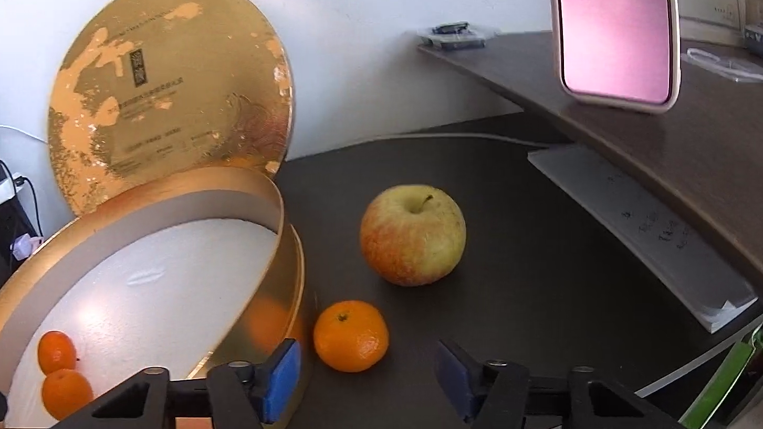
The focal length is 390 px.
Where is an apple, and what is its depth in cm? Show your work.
Position in the image: (412, 236)
Edges: (359, 235), (465, 235)
Size in the image = 465 - 359 = 106 px
Actual size ≈ 7.4 cm
Depth = focal length * actual size / size in the image = 390 * 7.4 / 106 = 27.2 cm
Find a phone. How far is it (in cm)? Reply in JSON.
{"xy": [637, 37], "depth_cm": 16.2}
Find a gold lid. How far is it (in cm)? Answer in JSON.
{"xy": [176, 79], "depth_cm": 38.4}
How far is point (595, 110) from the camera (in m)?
0.194
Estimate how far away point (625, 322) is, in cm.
22.2
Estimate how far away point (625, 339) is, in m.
0.212
